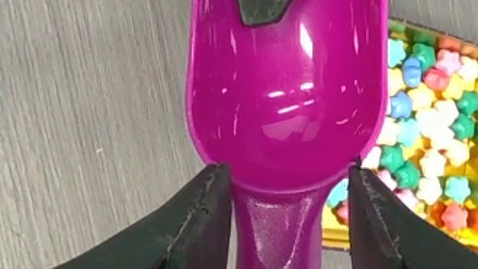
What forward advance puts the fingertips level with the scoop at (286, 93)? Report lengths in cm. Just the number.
3.4
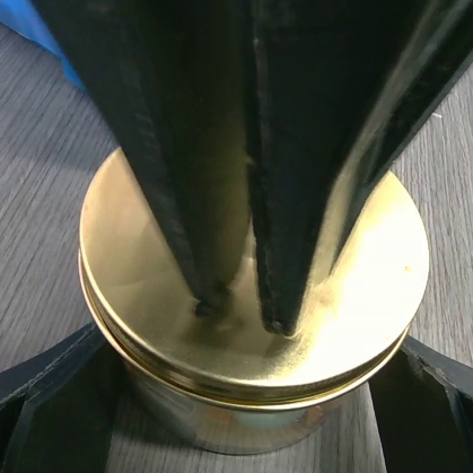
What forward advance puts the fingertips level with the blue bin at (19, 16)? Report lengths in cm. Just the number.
16.2
